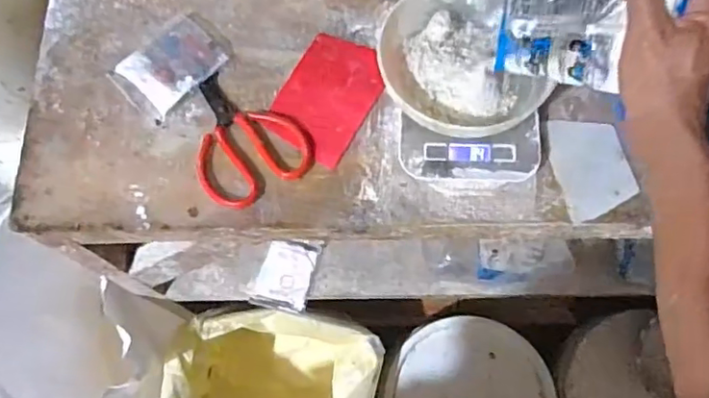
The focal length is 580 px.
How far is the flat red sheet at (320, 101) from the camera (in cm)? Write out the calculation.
Edges: (374, 50), (312, 143)
True size ≈ 12.1 cm
Size in pixels = √((374 − 312)² + (143 − 50)²) = 112 px
Depth = focal length × true size ÷ size in pixels = 580 × 12.1 ÷ 112 = 62.7 cm
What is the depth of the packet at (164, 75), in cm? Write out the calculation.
Edges: (132, 100), (212, 30)
True size ≈ 11.6 cm
Size in pixels = √((212 − 132)² + (100 − 30)²) = 106 px
Depth = focal length × true size ÷ size in pixels = 580 × 11.6 ÷ 106 = 63.5 cm
